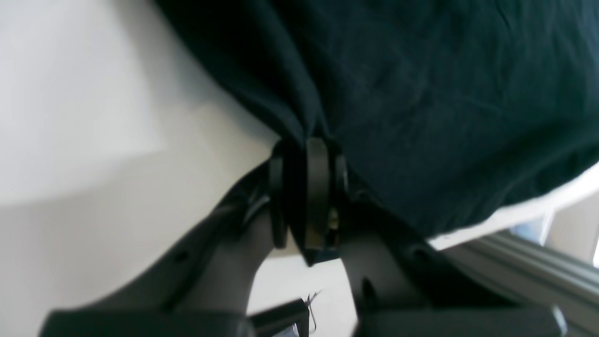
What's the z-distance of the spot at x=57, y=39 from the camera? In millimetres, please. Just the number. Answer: 95
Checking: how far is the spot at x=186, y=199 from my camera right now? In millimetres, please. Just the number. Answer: 123
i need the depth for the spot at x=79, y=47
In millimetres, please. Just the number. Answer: 98
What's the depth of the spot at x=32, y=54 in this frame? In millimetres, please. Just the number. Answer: 93
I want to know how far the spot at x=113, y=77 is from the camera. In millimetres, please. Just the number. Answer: 104
